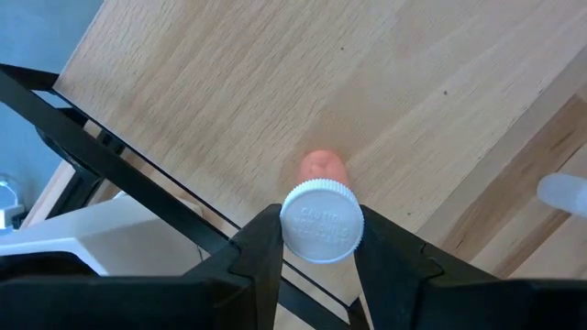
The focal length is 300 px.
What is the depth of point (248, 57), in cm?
14.7
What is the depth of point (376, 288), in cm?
8.3
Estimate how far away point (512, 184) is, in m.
0.302
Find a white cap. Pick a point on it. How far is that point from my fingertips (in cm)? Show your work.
Where the fingertips would meet: pixel (322, 219), depth ≈ 11.0 cm
White cap: pixel (319, 220), depth ≈ 9.3 cm
Forward = object depth - fingertip depth = 9.3 - 11.0 = -1.7 cm
Right of the fingertips ≈ -0.2 cm
Down from the fingertips ≈ -0.2 cm
Distance = sqrt(forward^2 + right^2 + down^2) = sqrt((-1.7)^2 + (-0.2)^2 + (-0.2)^2) = 1.7 cm
